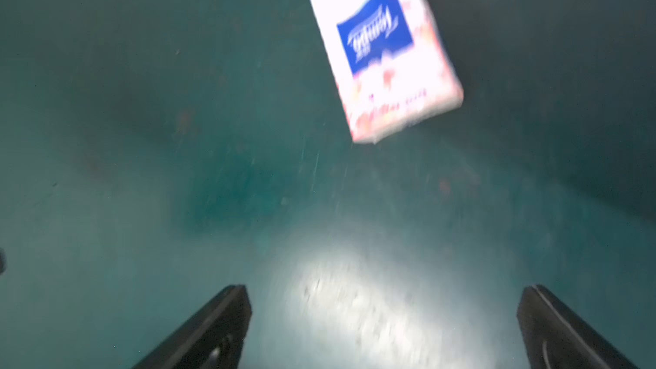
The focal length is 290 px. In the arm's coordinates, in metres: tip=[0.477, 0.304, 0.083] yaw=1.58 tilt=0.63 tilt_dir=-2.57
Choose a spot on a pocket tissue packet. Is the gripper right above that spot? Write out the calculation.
Pocket tissue packet: at (384, 39)
Spot straight below the gripper: (428, 251)
Error right in the image ≈ -0.013 m
Error up in the image ≈ 0.097 m
Image right, in the arm's axes = (cos(yaw), sin(yaw)) = (cos(1.58), sin(1.58)) = (-0.009, 1.000)
Image up, in the arm's axes = (-sin(yaw), cos(yaw)) = (-1.000, -0.009)
Move = error right * image right + error up * image up = -0.013 * (-0.009, 1.000) + 0.097 * (-1.000, -0.009) = (-0.097, -0.014) m
Goal = tip + move = (0.477, 0.304) + (-0.097, -0.014) = (0.380, 0.290) m
Length of the move = sqrt((-0.097)^2 + (-0.014)^2) = 0.098 m
Lined up (within 0.02 m)? 0.098 >= 0.02, so no
